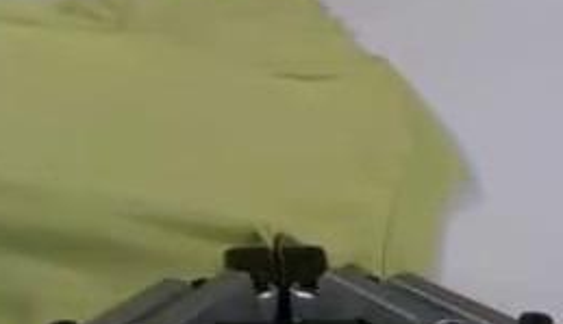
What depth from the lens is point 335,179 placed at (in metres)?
0.337

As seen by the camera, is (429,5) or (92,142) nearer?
(92,142)

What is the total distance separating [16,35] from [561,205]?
323 mm

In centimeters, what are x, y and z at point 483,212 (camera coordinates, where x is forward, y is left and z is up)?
(32.6, -9.0, -2.2)

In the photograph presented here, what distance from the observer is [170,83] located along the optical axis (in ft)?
1.311

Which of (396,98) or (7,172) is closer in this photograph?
(7,172)

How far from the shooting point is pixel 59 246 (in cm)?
28.4

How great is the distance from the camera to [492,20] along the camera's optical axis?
494 millimetres

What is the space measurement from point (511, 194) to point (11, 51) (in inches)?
11.44

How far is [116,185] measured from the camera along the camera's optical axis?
319 millimetres

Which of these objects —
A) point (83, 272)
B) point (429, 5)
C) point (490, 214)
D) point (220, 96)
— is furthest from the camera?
point (429, 5)

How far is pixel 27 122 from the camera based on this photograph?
358 mm

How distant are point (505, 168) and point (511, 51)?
13.4 cm

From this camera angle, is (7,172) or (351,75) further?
(351,75)

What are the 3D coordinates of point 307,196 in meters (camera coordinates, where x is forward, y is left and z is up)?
(0.324, -0.011, -0.015)

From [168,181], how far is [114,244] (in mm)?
49

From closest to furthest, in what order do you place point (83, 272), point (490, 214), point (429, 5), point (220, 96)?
point (83, 272) → point (490, 214) → point (220, 96) → point (429, 5)

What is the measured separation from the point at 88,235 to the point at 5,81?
147 millimetres

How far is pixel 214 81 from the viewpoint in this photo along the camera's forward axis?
0.402 meters

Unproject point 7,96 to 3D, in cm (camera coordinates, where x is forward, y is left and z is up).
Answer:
(37.6, 14.7, 3.5)

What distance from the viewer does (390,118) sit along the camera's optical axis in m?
0.380

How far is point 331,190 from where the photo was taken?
33.0 centimetres

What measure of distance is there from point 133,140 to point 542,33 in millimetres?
289
